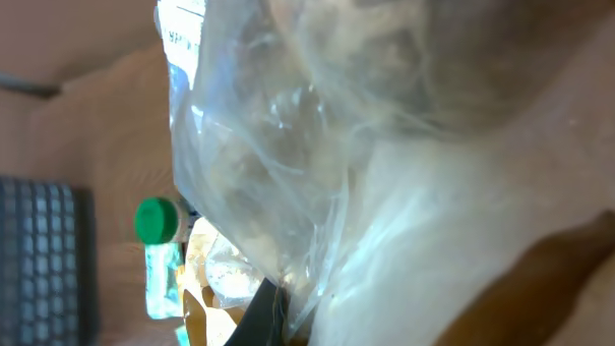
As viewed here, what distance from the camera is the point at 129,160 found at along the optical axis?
2.051 ft

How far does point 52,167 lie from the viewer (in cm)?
79.5

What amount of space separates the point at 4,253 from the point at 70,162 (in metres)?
0.28

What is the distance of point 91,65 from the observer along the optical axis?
0.73m

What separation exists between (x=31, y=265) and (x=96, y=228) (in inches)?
5.01

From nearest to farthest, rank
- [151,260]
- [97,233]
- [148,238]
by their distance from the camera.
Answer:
[148,238], [151,260], [97,233]

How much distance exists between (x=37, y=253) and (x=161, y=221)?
31.7cm

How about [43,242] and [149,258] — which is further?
[43,242]

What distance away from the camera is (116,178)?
64.2 cm

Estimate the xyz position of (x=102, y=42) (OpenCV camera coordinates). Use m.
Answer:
(-0.407, -0.259, 0.644)

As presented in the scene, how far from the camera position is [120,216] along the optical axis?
0.63 meters

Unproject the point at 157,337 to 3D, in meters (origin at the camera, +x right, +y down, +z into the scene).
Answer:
(-0.251, 0.274, 0.545)

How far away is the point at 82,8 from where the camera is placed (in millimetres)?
541

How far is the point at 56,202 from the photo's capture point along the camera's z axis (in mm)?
610

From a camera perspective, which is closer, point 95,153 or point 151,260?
point 151,260

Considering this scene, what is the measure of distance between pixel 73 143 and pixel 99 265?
0.963 ft

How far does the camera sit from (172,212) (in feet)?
1.46

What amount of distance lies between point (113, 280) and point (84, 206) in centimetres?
16.3

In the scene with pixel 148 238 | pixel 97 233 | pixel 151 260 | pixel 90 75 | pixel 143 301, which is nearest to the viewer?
pixel 148 238

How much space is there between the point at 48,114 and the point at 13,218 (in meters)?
0.40

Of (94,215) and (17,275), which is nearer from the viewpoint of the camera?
(17,275)

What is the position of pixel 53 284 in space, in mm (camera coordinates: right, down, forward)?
(-451, 197, 577)

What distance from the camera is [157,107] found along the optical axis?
593mm
